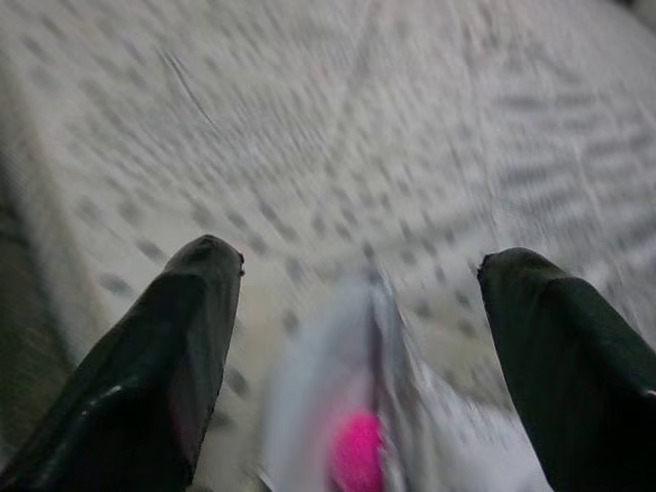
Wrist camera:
Prompt: is there a wrapper here
Response: Yes.

Prompt: ok so the spot at pixel <420, 305> and the spot at pixel <46, 319>, which one is further away from the camera in this shot
Response: The spot at pixel <420, 305>.

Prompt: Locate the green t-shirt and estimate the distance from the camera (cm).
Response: I can't answer that: there isn't a green t-shirt in the photo.

Prompt: Find out if the spot at pixel <487, 112> is farther than 53cm from the camera
Response: No.

